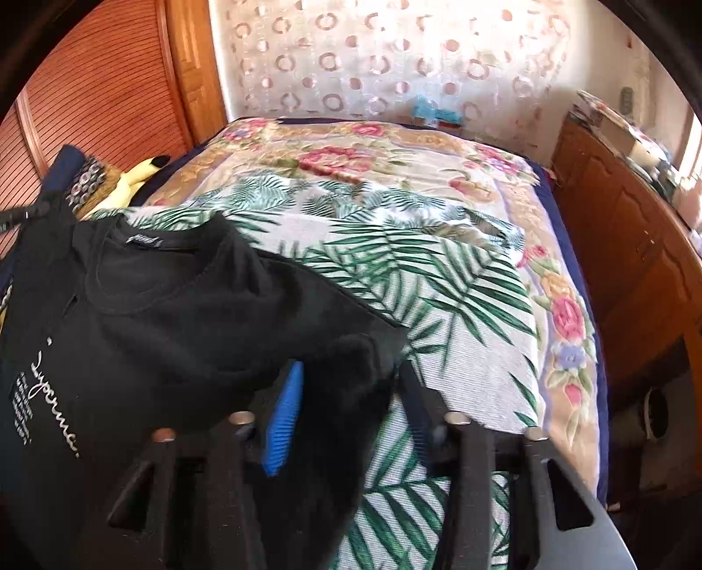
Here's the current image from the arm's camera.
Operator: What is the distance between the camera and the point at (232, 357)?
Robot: The point at (232, 357) sits about 11.7 centimeters away.
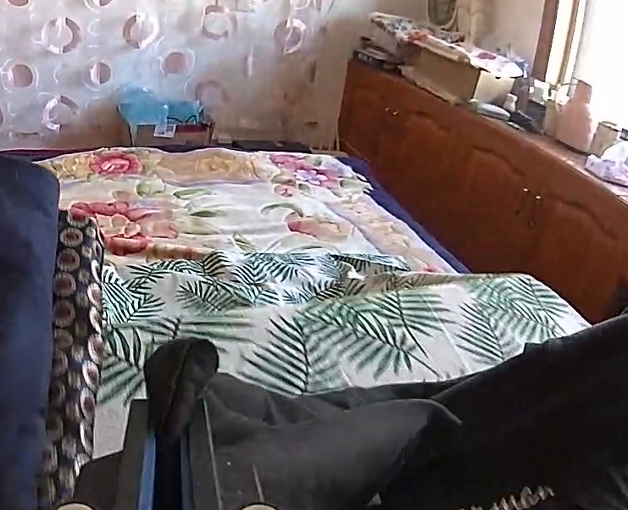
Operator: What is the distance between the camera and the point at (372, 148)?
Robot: The point at (372, 148) sits about 213.1 centimeters away.
